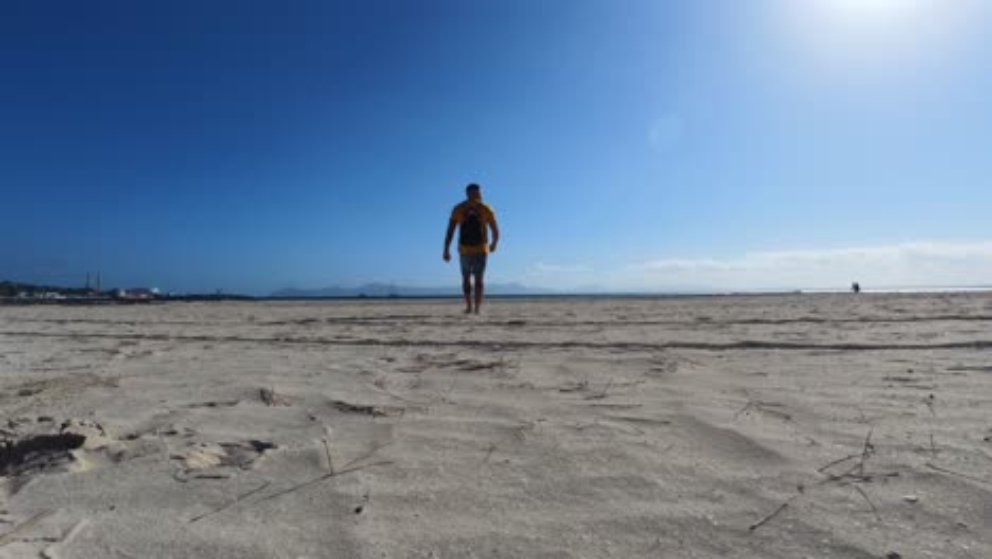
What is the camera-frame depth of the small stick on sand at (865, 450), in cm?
163.5
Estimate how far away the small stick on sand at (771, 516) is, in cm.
124.5
